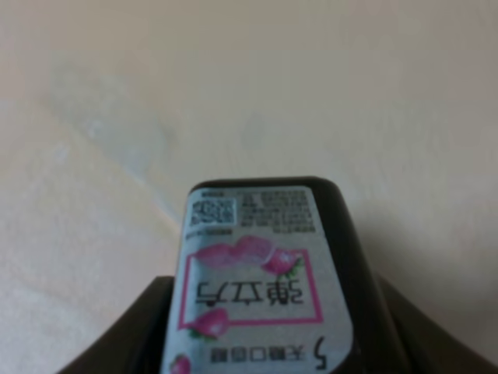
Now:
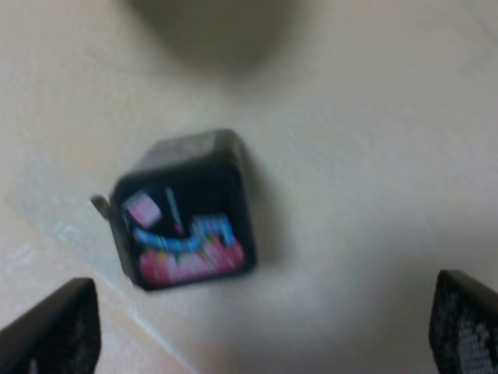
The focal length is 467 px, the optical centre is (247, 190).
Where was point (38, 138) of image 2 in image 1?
[62, 33]
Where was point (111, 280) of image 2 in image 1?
[141, 174]
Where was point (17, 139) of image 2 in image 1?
[44, 36]
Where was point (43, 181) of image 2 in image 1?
[70, 76]
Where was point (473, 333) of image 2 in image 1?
on the gripper
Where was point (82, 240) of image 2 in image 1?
[110, 133]
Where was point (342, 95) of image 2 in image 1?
out of view
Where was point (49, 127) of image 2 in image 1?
[70, 21]
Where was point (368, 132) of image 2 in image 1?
out of view
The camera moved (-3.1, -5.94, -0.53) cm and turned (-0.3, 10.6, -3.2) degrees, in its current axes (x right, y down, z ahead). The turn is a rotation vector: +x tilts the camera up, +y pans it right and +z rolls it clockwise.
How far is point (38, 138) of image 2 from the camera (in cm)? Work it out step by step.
Match in image 1: (62, 33)
Lens distortion: small
Without the rotation = (62, 33) rotated by (0.3, -10.6, 3.2) degrees = (-37, 1)
Disparity in y = 1 − 138 = -137 px
Pixels from centre = 1 − 190 = -189 px
Depth = (focal length × move down − pixels from centre × move ahead) ÷ disparity = (467 × (-5.94) − (-189) × (-0.53)) ÷ (-137) = (-2773.98 − 100.17) ÷ (-137) = -2874.15 ÷ (-137) = 21.0 cm
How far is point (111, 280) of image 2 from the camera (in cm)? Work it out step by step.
Match in image 1: (141, 174)
Lens distortion: small
Without the rotation = (141, 174) rotated by (0.3, -10.6, 3.2) degrees = (46, 162)
Disparity in y = 162 − 280 = -118 px
Pixels from centre = 162 − 190 = -28 px
Depth = (focal length × move down − pixels from centre × move ahead) ÷ disparity = (467 × (-5.94) − (-28) × (-0.53)) ÷ (-118) = (-2773.98 − 14.84) ÷ (-118) = -2788.82 ÷ (-118) = 23.6 cm
